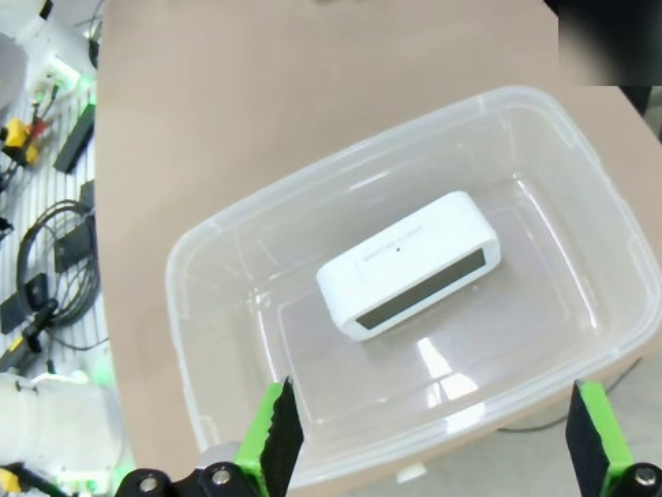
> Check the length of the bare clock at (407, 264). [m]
Roughly 0.133 m.
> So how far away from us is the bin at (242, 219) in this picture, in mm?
Roughly 371 mm.
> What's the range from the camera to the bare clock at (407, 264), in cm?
Roughly 35.1 cm.
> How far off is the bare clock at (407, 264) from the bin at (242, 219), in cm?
Roughly 13.4 cm.
